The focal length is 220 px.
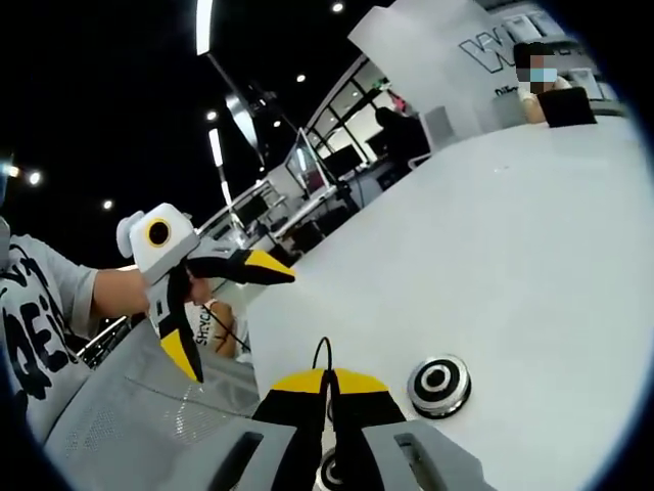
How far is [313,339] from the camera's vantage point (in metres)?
0.263

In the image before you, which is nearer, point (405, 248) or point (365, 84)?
point (405, 248)

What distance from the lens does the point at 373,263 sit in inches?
13.45

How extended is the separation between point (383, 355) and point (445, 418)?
3.44 inches

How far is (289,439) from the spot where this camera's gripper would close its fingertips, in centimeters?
8.3

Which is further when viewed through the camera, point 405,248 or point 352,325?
point 405,248

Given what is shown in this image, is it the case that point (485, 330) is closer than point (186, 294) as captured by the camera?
Yes

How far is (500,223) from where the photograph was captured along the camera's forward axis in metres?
0.211

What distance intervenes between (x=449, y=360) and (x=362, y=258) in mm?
276

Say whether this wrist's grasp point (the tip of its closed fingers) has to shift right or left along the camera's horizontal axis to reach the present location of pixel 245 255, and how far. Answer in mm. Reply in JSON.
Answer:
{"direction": "left", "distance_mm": 81}

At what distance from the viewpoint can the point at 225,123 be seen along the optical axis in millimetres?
2260

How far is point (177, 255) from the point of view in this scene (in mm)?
189

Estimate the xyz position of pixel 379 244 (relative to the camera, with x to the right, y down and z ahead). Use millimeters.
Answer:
(92, -27, 386)

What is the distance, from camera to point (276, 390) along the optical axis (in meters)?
0.075

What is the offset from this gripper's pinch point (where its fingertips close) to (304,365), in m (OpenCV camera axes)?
(-0.033, 0.060, 0.102)

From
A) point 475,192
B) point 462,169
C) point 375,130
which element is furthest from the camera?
point 375,130

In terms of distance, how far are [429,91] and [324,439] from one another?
8.312 feet

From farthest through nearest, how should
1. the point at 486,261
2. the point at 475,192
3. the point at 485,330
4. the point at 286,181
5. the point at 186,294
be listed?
the point at 286,181 → the point at 475,192 → the point at 186,294 → the point at 486,261 → the point at 485,330

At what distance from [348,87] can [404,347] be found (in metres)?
3.747

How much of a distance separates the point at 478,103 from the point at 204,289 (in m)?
2.408

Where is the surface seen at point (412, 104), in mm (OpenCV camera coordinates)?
(880, -1646, 1734)

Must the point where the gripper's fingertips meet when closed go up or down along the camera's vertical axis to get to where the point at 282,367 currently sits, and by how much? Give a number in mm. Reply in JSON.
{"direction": "down", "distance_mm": 74}

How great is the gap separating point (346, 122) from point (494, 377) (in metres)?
3.929

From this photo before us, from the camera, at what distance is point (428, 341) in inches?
6.30

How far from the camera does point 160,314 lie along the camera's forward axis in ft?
0.469

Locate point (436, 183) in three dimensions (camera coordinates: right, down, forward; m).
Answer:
(0.277, -0.197, 0.483)

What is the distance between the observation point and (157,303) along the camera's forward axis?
0.154 metres
